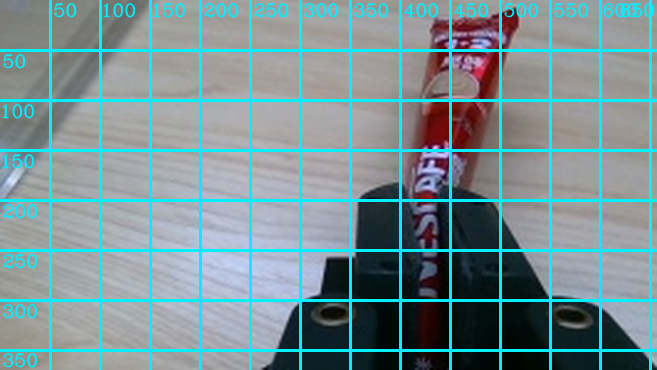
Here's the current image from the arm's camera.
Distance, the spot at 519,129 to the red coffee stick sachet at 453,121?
6.3 cm or so.
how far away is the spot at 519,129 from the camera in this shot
17.6 cm or so.
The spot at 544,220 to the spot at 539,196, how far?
About 0.9 cm, straight-line.
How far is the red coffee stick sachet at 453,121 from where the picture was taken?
It's roughly 12.4 cm from the lens.
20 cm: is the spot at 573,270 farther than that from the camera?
No
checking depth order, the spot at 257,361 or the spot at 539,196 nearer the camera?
It looks like the spot at 257,361 is nearer.
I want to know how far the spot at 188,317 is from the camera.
14.8 cm.
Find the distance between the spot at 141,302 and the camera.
15.1 cm, roughly.
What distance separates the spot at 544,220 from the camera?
It's about 15.5 cm away.
